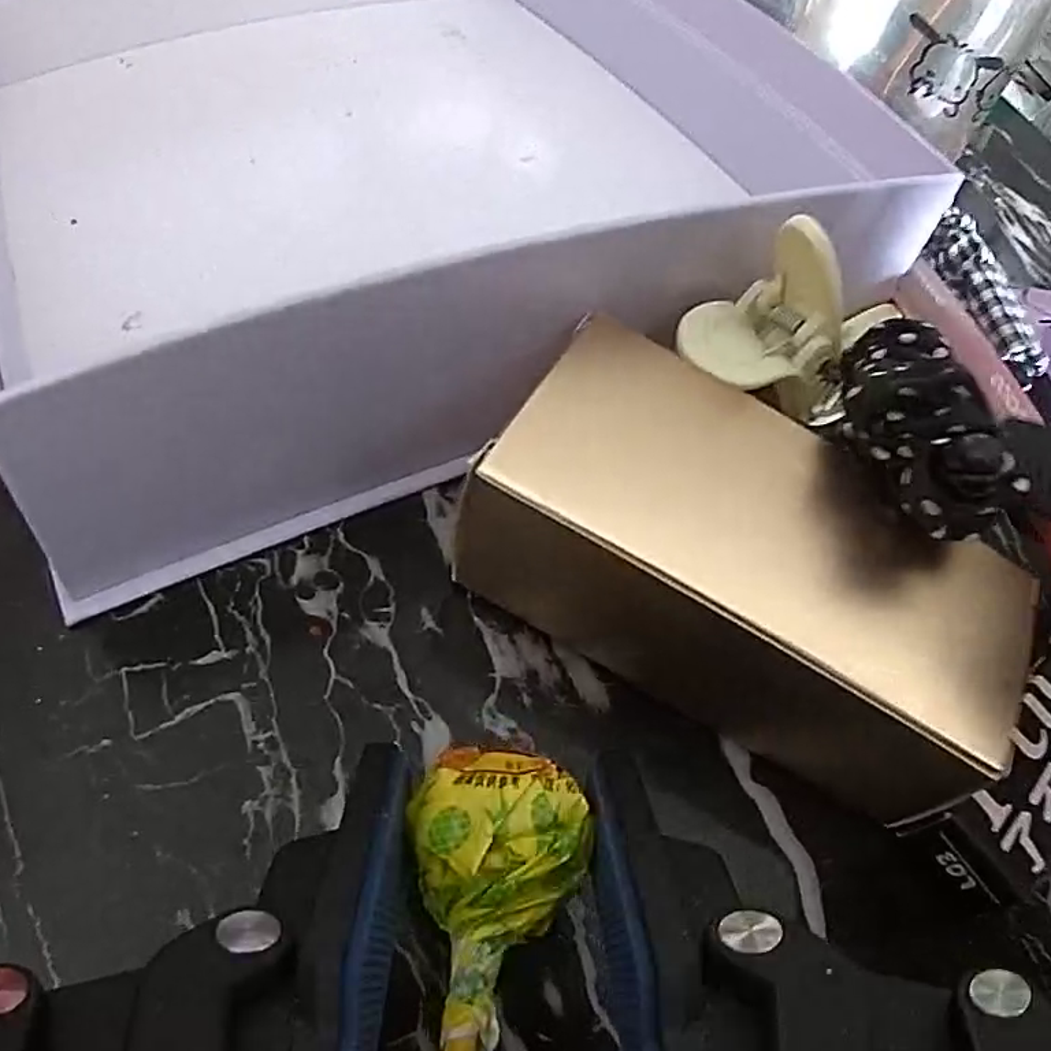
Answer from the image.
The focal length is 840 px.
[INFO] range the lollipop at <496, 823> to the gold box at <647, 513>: 5 cm
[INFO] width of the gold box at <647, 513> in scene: 5 cm
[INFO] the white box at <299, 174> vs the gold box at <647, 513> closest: the gold box
